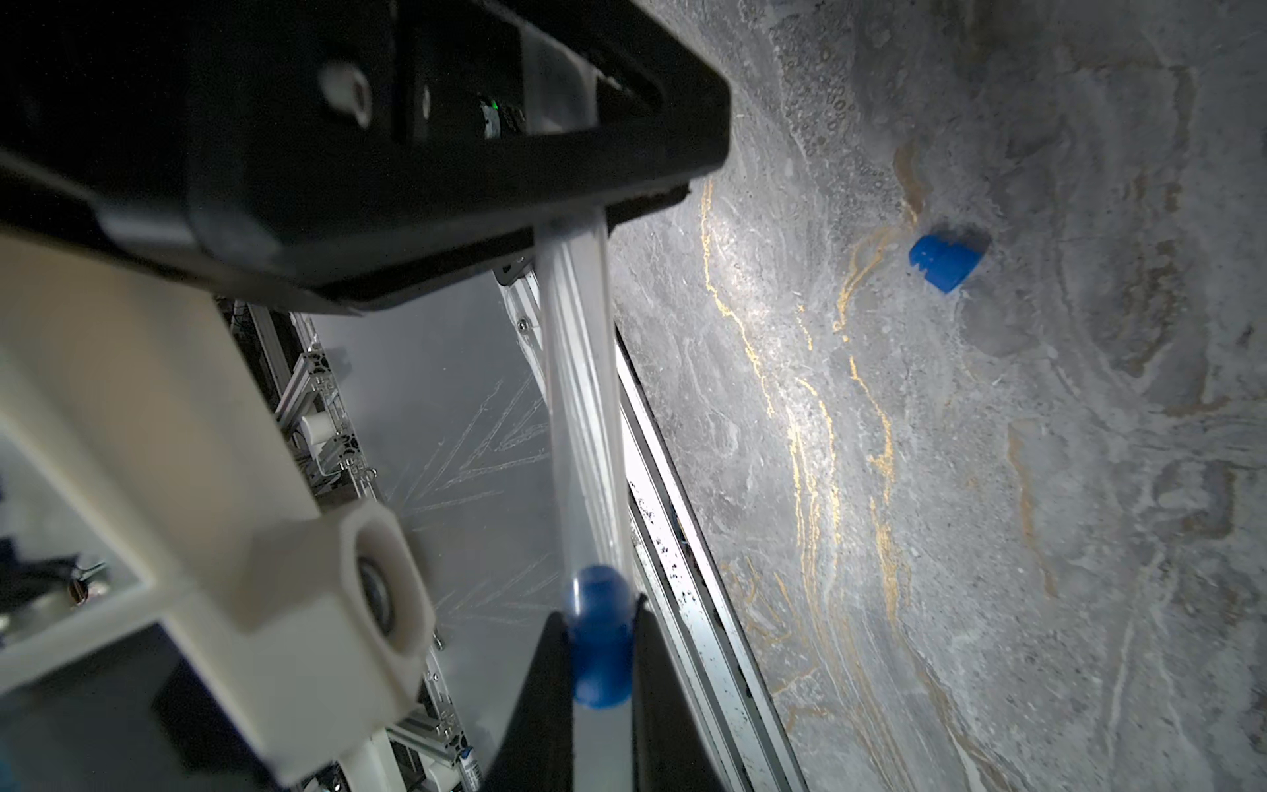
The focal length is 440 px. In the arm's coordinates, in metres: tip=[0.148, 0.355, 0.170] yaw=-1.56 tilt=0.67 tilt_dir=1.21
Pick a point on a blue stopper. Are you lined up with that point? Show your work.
Blue stopper: at (947, 262)
Where the gripper would land if lowered straight down: (617, 641)
Offset right in the picture ~ 0.045 m
Offset up in the picture ~ 0.077 m
Picture right, in the arm's axes = (cos(yaw), sin(yaw)) = (cos(-1.56), sin(-1.56)) = (0.011, -1.000)
Picture up, in the arm's axes = (-sin(yaw), cos(yaw)) = (1.000, 0.011)
Move = offset right * picture right + offset up * picture up = 0.045 * (0.011, -1.000) + 0.077 * (1.000, 0.011) = (0.077, -0.044) m
Goal = tip + move = (0.148, 0.355) + (0.077, -0.044) = (0.225, 0.311) m
Distance to move = sqrt(0.077**2 + (-0.044)**2) = 0.089 m
Lined up (within 0.02 m)? 0.089 >= 0.02, so no
